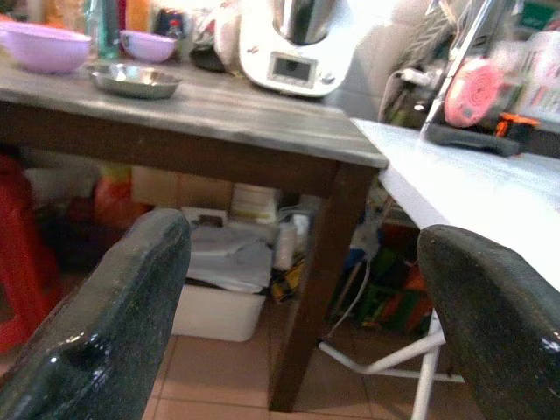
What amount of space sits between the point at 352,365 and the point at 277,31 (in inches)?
35.32

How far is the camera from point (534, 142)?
92.3 cm

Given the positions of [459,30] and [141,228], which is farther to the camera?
[459,30]

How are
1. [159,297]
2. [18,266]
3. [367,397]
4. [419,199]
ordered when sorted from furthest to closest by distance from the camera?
[367,397]
[18,266]
[419,199]
[159,297]

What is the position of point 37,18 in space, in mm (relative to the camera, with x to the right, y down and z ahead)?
(-678, -523, 969)

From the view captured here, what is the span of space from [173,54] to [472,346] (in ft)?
3.806

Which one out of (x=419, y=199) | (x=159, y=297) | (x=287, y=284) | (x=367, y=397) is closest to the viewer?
(x=159, y=297)

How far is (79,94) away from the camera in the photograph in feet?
1.754

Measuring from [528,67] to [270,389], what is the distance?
1.036m

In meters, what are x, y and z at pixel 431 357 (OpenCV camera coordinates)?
(0.294, 0.295, 0.699)

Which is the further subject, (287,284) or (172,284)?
(287,284)

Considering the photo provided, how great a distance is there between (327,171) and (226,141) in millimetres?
172

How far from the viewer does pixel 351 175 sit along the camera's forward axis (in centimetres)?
58.9

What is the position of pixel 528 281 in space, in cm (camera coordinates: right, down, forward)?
(4.8, 1.4, 6.9)

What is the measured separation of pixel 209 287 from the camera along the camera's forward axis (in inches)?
37.49

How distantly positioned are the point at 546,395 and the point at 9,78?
0.708 meters

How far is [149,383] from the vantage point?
7.5cm

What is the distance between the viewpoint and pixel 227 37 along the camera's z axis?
1.033 meters

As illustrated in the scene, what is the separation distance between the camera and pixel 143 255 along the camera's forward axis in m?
0.072

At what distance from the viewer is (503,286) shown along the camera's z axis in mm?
69

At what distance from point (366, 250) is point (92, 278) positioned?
0.994 metres

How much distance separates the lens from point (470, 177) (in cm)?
57.1

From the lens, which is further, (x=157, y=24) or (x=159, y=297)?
(x=157, y=24)
